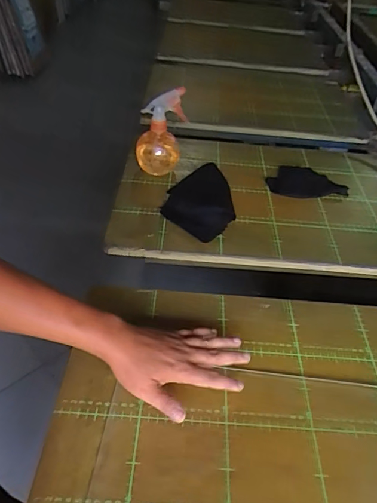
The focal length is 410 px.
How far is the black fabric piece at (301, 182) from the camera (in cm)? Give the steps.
Endpoints: (265, 179), (348, 188)
Actual size ≈ 17.6 cm
Size in the image = √((348 − 265)² + (188 − 179)²) = 83 px
Depth = focal length × actual size ÷ size in the image = 410 × 17.6 ÷ 83 = 86.9 cm
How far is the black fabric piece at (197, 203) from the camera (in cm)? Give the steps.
Endpoints: (166, 219), (224, 175)
Actual size ≈ 13.9 cm
Size in the image = √((224 − 166)² + (219 − 175)²) = 73 px
Depth = focal length × actual size ÷ size in the image = 410 × 13.9 ÷ 73 = 78.1 cm
